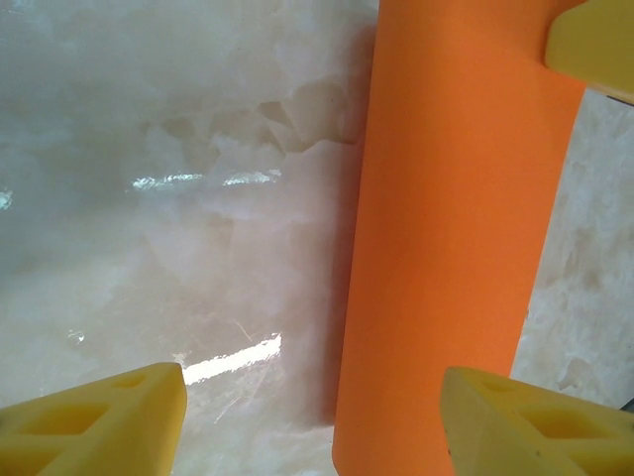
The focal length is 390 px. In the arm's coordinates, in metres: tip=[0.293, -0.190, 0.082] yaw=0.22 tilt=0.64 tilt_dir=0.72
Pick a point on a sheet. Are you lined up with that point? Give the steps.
Sheet: pixel (457, 247)
Going straight down, the gripper lands at: (215, 304)
Error right in the image ≈ 0.063 m
Error up in the image ≈ 0.026 m
Image right, in the arm's axes = (cos(yaw), sin(yaw)) = (cos(0.22), sin(0.22)) = (0.976, 0.218)
Image up, in the arm's axes = (-sin(yaw), cos(yaw)) = (-0.218, 0.976)
Move = error right * image right + error up * image up = 0.063 * (0.976, 0.218) + 0.026 * (-0.218, 0.976) = (0.056, 0.039) m
New position = tip + move = (0.293, -0.190) + (0.056, 0.039) = (0.349, -0.151) m
Distance to move = sqrt(0.056^2 + 0.039^2) = 0.068 m
Lined up (within 0.02 m)? 0.068 >= 0.02, so no
